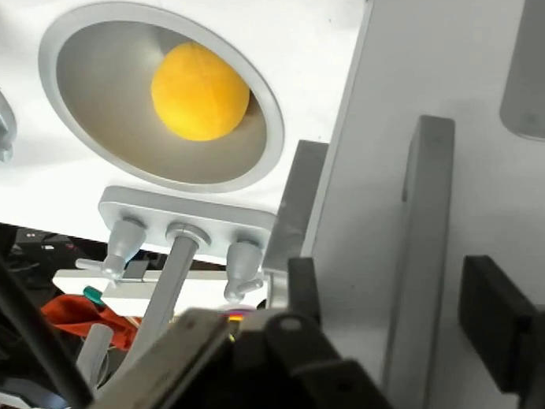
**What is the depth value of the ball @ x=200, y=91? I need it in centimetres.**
37.7 centimetres

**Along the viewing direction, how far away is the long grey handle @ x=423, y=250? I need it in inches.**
6.7 inches

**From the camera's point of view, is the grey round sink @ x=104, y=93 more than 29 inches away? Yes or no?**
no

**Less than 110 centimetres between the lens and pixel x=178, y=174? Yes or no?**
yes

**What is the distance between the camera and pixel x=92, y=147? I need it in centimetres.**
43.6 centimetres

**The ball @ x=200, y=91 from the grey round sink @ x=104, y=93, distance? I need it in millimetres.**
75 millimetres

